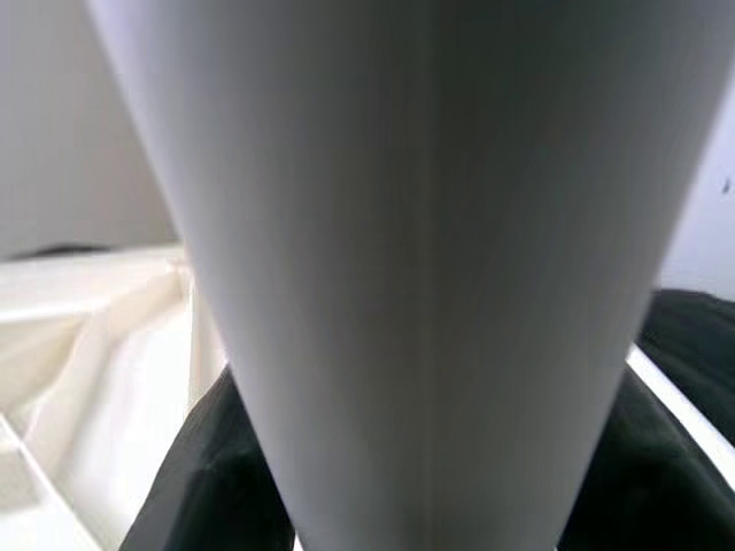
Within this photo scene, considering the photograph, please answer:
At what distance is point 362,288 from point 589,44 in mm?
30

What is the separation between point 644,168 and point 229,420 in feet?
0.197

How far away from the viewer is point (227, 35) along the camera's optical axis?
0.133 feet

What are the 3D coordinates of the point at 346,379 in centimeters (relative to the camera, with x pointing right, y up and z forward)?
(-0.2, -1.3, 5.5)

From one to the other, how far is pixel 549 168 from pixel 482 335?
19 mm

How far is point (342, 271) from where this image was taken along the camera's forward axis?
0.049 metres

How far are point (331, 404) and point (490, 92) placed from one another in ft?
0.129

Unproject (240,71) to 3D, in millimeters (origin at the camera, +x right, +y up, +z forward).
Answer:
(-12, 18, 42)

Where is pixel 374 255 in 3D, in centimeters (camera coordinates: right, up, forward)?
(0.1, 0.1, 4.7)

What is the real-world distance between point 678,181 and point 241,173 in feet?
0.150

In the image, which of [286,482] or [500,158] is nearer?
[500,158]

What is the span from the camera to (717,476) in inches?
2.30

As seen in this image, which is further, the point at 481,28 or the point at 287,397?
the point at 287,397

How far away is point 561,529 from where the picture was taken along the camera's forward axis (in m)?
0.065

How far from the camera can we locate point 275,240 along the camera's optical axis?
0.162 feet

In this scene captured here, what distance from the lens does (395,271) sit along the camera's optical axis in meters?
0.047

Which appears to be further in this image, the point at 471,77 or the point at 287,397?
the point at 287,397

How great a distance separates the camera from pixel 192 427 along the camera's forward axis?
66 millimetres

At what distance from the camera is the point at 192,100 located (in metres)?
0.046

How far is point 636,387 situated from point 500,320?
3.1 cm

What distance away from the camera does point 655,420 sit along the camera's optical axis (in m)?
0.063
